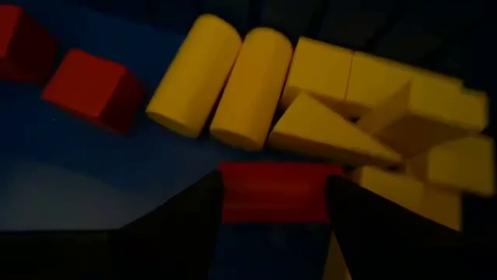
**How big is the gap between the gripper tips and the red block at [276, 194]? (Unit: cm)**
0.5 cm.

